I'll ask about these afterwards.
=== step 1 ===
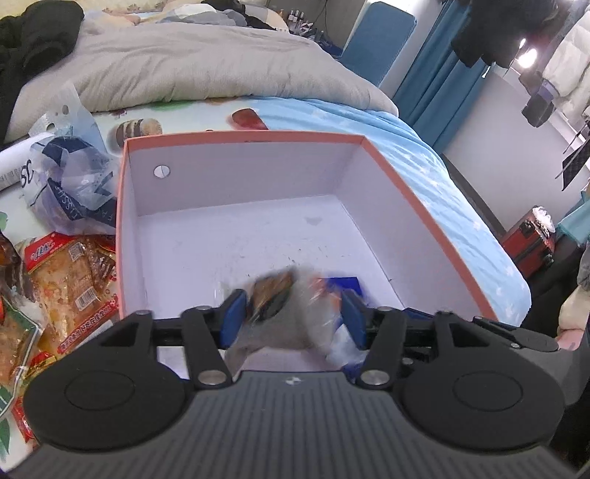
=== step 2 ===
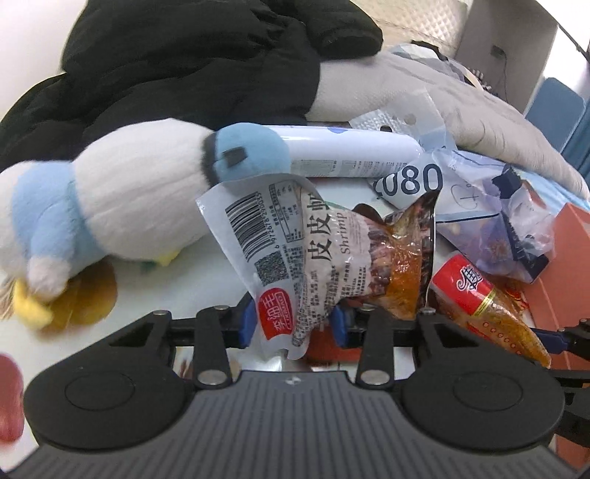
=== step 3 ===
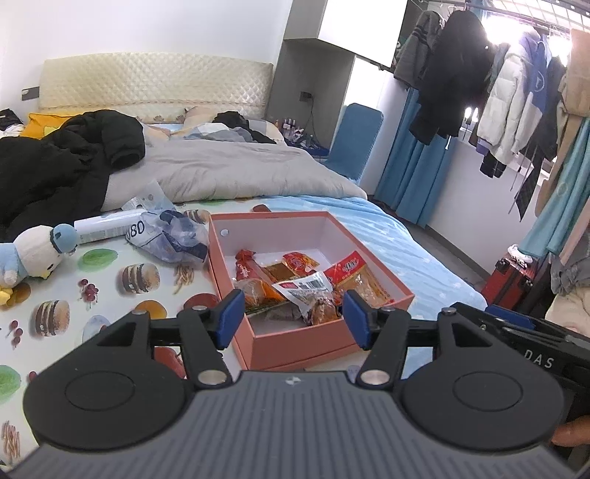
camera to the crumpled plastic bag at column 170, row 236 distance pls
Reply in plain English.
The range from the camera to the crumpled plastic bag at column 170, row 236 is 54.4 centimetres.

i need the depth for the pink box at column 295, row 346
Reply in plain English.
The camera is separated from the pink box at column 295, row 346 by 36.3 centimetres.

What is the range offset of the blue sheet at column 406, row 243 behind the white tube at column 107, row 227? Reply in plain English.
In this image, the blue sheet at column 406, row 243 is behind the white tube at column 107, row 227 by roughly 34.7 centimetres.

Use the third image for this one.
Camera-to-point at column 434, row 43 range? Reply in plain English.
Seen from the camera, the point at column 434, row 43 lies at a depth of 112.5 centimetres.

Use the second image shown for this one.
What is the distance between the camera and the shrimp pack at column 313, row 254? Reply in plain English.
The shrimp pack at column 313, row 254 sits 11.9 centimetres from the camera.

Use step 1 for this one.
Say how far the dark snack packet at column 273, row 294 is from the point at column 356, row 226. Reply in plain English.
The segment joining the dark snack packet at column 273, row 294 and the point at column 356, row 226 has a length of 28.0 centimetres.

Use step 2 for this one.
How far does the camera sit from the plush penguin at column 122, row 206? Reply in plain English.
The distance from the camera to the plush penguin at column 122, row 206 comes out to 13.8 centimetres.

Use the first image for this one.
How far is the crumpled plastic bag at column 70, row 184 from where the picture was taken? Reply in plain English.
The depth of the crumpled plastic bag at column 70, row 184 is 21.8 centimetres.

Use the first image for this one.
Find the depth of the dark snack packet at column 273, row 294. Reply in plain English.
From the lens, the dark snack packet at column 273, row 294 is about 13.9 centimetres away.

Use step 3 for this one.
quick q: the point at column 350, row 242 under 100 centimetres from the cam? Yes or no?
yes

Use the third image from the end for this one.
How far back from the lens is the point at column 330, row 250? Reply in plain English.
From the lens, the point at column 330, row 250 is about 35.8 centimetres away.

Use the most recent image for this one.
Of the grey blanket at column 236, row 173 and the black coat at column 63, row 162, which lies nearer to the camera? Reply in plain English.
Comparing how far the grey blanket at column 236, row 173 and the black coat at column 63, row 162 are from the camera, the nearer is the black coat.

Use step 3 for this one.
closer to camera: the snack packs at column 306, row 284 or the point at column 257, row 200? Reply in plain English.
Of the snack packs at column 306, row 284 and the point at column 257, row 200, the shallower in depth is the snack packs at column 306, row 284.

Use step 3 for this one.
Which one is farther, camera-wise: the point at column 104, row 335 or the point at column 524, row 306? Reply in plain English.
When the point at column 104, row 335 and the point at column 524, row 306 are compared by camera distance, the farther is the point at column 524, row 306.

